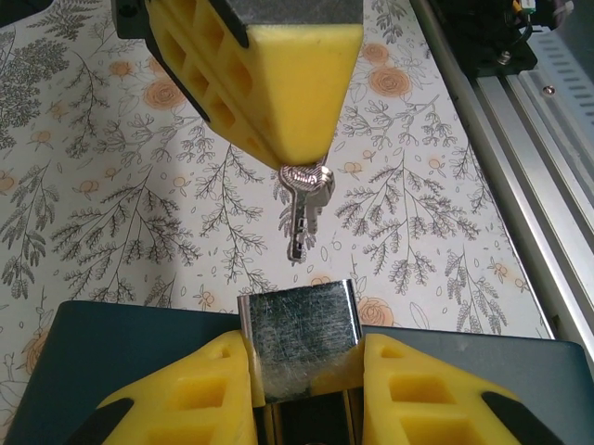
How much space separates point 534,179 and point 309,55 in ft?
0.881

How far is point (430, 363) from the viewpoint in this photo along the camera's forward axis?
0.074 meters

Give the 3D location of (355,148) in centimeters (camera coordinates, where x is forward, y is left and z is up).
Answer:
(29.6, -4.6, 6.1)

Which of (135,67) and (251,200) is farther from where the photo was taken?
(135,67)

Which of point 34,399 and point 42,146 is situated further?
point 42,146

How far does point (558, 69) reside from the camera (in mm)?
349

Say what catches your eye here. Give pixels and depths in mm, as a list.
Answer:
- key [302,209]: 104 mm
- padlock [299,335]: 86 mm

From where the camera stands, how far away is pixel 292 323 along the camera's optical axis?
87 mm

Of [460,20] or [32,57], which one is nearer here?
[32,57]

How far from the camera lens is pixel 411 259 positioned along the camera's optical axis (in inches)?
9.97

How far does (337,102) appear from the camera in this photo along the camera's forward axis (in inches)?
4.04

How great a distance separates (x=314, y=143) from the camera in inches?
4.16

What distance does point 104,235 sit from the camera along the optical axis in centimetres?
25.4

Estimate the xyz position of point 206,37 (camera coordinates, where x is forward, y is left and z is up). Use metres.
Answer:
(0.096, 0.025, 0.049)

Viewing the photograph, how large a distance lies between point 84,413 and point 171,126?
24.8 cm

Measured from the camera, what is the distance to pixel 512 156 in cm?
29.8

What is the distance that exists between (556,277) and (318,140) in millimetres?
229

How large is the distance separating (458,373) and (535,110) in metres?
0.335
